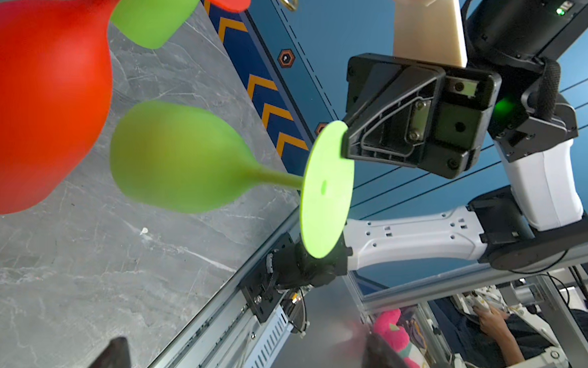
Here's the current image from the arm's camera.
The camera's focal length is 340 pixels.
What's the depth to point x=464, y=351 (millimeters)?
I'd say 1455 mm.
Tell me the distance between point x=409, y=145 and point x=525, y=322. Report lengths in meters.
1.582 m
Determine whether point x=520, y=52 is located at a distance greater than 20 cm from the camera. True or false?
True.
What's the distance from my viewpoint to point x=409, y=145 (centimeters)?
Close to 25.1 cm.
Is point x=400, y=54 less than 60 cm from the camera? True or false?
True.
